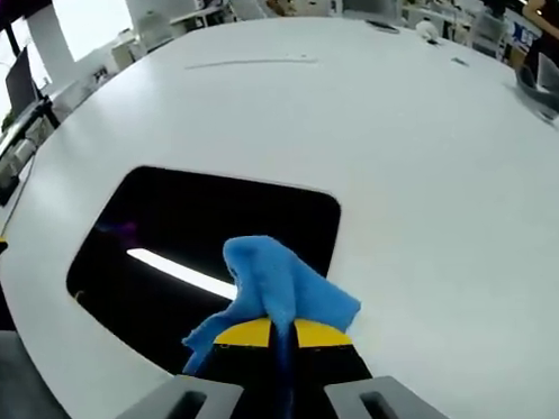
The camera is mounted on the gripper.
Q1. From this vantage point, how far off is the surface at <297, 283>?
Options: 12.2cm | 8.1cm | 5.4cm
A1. 12.2cm

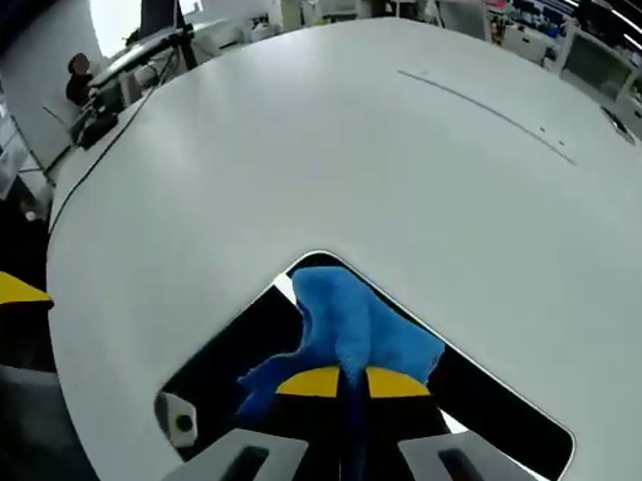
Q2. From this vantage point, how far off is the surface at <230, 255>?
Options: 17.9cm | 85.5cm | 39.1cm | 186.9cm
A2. 17.9cm

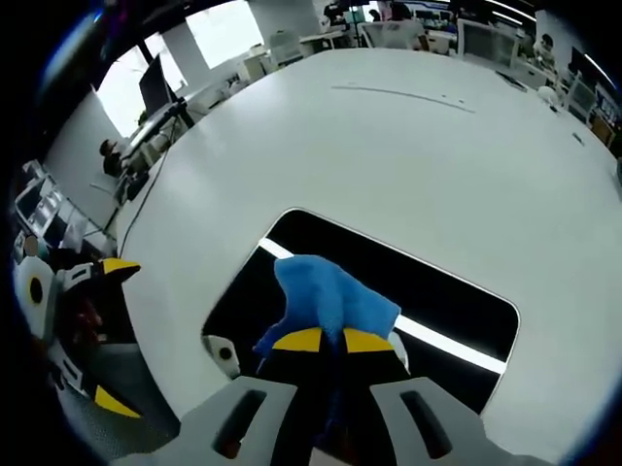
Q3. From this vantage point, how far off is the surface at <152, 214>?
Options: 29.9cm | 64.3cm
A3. 29.9cm

